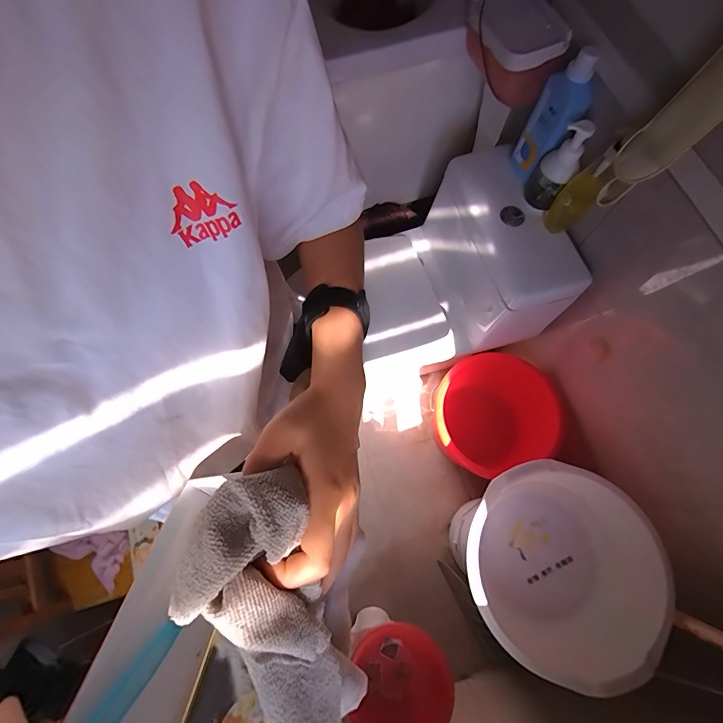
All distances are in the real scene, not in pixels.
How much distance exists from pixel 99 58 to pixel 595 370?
115.1cm

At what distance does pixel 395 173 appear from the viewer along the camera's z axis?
4.186 feet

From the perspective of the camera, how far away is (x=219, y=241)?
22.8cm

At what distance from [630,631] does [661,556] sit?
0.16 meters

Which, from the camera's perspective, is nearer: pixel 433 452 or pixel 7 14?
pixel 7 14

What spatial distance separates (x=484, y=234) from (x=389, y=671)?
107.3 centimetres

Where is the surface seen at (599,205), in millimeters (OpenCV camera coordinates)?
(471, -308, 757)

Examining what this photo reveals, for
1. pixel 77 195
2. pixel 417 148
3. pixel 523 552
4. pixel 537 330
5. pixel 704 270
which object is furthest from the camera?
pixel 417 148

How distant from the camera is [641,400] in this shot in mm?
945

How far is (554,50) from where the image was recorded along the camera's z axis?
2.408 feet

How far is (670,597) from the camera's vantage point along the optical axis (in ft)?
2.45

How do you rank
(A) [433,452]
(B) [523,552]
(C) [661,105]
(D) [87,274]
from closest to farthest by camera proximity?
(D) [87,274] < (C) [661,105] < (B) [523,552] < (A) [433,452]

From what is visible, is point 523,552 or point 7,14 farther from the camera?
point 523,552

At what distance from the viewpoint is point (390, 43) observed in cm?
106.2

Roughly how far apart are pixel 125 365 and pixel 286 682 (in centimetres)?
20.4

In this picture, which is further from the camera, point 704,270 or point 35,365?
point 704,270

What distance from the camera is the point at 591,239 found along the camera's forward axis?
850 millimetres

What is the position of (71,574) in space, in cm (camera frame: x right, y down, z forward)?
(-70.5, 51.8, 93.0)

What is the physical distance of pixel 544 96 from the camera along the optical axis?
77.2 centimetres

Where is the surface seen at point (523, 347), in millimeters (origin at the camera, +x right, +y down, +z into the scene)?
(502, -43, 1183)

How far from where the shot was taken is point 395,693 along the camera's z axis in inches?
35.80

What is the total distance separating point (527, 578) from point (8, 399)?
3.392ft

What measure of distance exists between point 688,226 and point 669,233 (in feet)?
0.13
